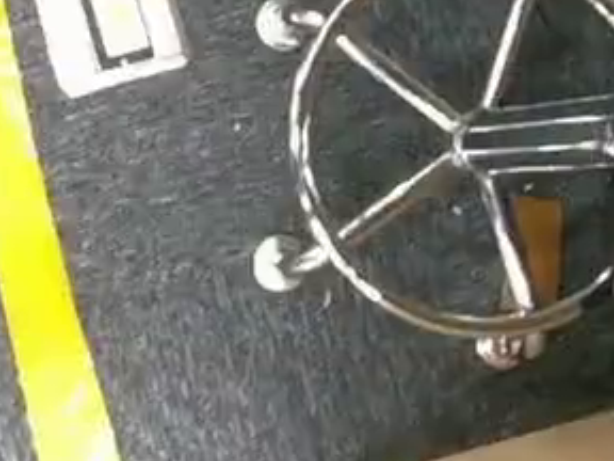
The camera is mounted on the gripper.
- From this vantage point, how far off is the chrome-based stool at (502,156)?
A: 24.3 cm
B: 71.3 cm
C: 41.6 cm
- B
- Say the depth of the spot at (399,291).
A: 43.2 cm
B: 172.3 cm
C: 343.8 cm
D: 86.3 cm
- D
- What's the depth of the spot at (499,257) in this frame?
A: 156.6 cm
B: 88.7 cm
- B
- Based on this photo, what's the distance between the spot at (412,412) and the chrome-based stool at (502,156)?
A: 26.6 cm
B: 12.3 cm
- A
